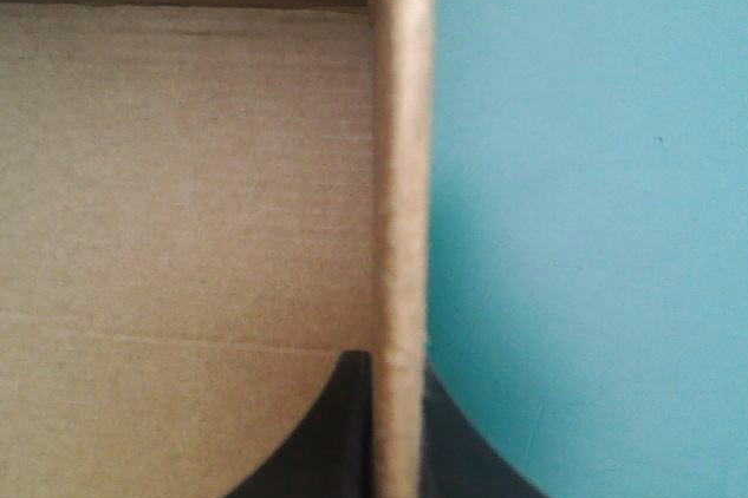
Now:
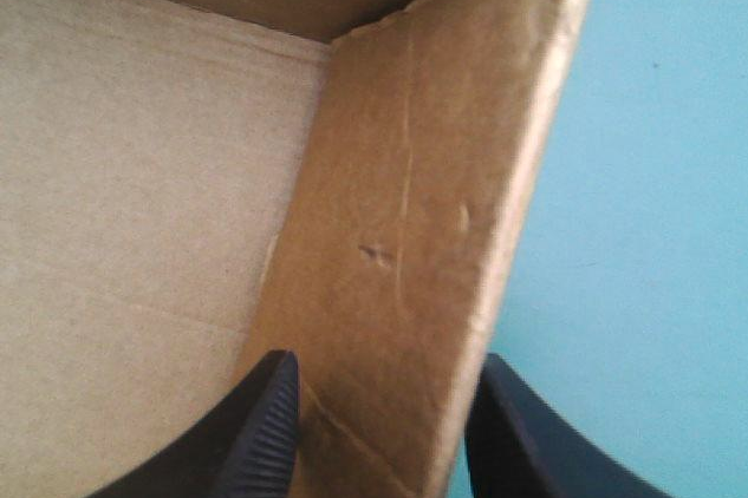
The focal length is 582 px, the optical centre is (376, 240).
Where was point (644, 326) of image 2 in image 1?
[680, 333]
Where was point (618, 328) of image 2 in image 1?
[658, 335]
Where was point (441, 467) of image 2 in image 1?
moved
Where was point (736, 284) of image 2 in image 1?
out of view
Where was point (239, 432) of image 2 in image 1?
on the gripper
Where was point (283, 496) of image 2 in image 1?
on the gripper
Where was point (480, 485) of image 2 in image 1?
on the gripper
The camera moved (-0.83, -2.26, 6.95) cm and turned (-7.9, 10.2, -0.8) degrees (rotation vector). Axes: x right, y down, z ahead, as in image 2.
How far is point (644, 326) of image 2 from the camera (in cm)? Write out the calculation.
Match in image 1: (680, 333)
Lens distortion: small
With the camera's turn undone = (680, 333) rotated by (7.9, -10.2, 0.8) degrees = (555, 251)
Shift in x = 555 - 644 = -89 px
Pixels from centre = 555 - 376 = 179 px
Depth = (focal length * move right - pixels from centre * move ahead) / shift = (582 * (-0.83) - 179 * 6.95) / (-89) = (-483.06 - 1244.05) / (-89) = -1727.11 / (-89) = 19.4 cm
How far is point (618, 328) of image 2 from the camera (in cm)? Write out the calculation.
Match in image 1: (658, 335)
Lens distortion: small
With the camera's turn undone = (658, 335) rotated by (7.9, -10.2, 0.8) degrees = (536, 253)
Shift in x = 536 - 618 = -82 px
Pixels from centre = 536 - 376 = 160 px
Depth = (focal length * move right - pixels from centre * move ahead) / shift = (582 * (-0.83) - 160 * 6.95) / (-82) = (-483.06 - 1112) / (-82) = -1595.06 / (-82) = 19.5 cm
